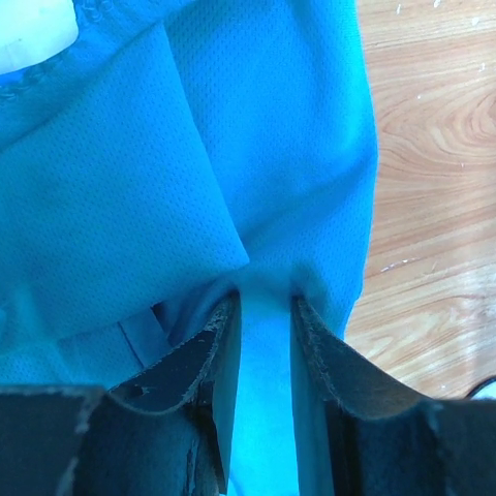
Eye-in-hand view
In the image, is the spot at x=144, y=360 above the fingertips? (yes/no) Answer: No.
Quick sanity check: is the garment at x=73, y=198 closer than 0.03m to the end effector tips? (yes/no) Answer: No.
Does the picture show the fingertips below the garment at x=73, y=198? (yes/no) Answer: Yes.
